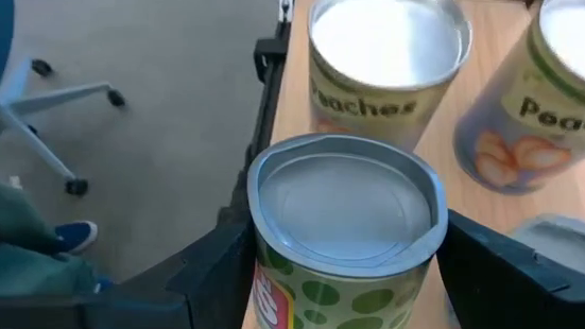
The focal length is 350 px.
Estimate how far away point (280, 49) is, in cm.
43.5
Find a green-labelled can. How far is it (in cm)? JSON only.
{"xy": [344, 200], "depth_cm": 10.9}
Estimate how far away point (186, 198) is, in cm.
123.2
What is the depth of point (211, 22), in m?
1.612
